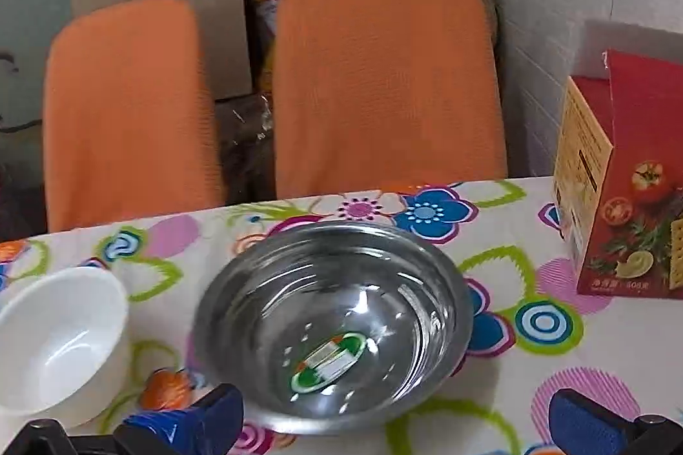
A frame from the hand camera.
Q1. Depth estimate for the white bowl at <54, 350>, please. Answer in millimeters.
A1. 269 mm

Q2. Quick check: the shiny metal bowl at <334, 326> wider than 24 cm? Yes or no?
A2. no

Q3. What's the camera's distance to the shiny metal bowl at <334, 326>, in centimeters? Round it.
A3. 27 cm

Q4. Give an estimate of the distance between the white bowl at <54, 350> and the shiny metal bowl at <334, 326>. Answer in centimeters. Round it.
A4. 20 cm

